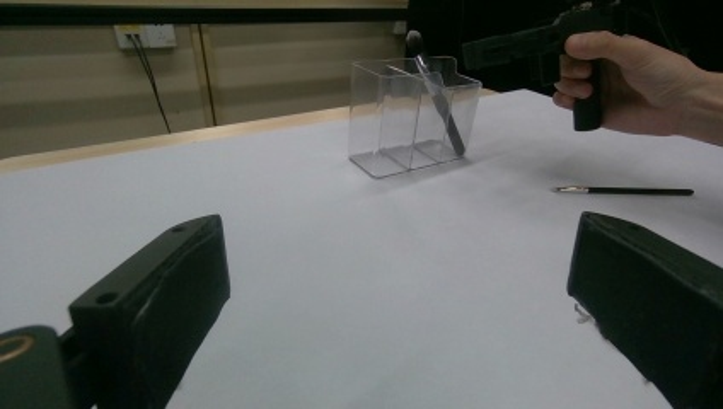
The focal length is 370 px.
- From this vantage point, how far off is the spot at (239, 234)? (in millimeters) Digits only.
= 280
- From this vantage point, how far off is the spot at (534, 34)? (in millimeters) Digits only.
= 317
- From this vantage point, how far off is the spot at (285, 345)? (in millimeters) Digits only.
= 200
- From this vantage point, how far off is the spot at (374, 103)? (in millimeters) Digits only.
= 336
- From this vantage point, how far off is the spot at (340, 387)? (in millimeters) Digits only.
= 182
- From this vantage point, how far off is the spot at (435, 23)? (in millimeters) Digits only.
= 1338
